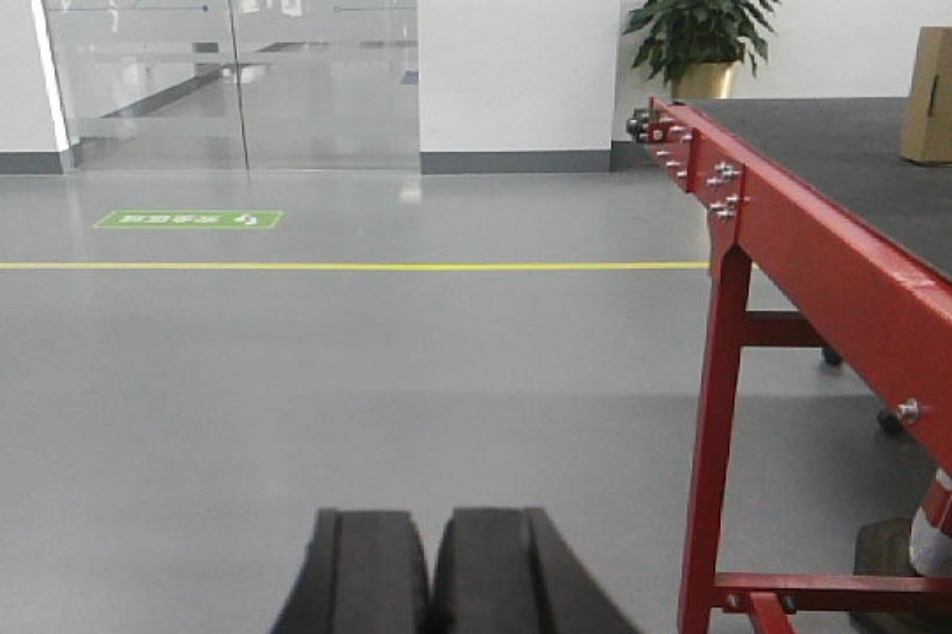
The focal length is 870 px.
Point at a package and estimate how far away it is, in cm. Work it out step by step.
Position in the image: (951, 90)
Edge pixels: (947, 27), (947, 163)
Span in pixels = 163 − 27 = 136 px
Physical span ≈ 17.1 cm
Distance = focal length × physical span ÷ span in pixels = 870 × 17.1 ÷ 136 = 109.4 cm
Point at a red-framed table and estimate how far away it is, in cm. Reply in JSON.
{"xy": [818, 242], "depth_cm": 85.9}
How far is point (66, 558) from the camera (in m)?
1.584
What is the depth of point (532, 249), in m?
3.119
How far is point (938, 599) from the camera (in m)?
1.283
